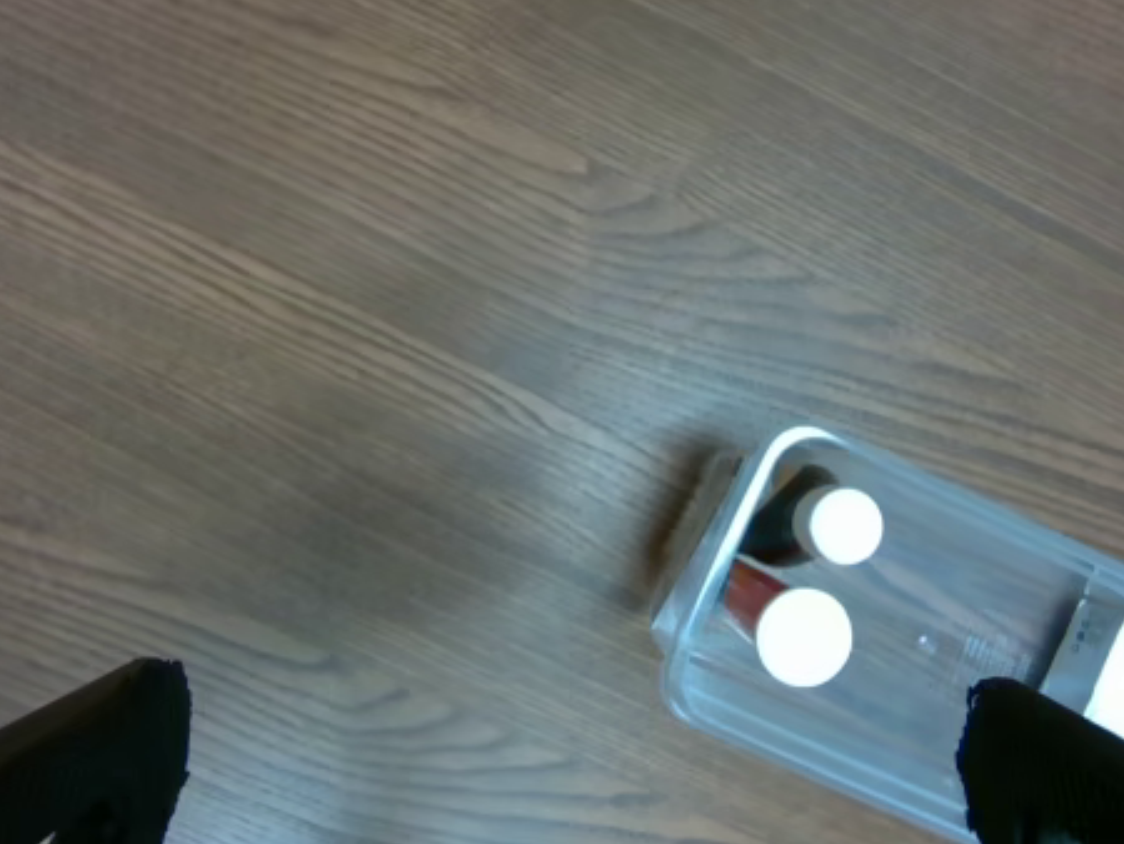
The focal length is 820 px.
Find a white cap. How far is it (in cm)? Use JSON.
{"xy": [805, 628], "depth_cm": 28.3}
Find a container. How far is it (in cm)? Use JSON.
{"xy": [977, 595], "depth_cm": 44.0}
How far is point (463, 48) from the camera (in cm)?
41.3
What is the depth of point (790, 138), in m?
0.432
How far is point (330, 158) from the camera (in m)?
0.405
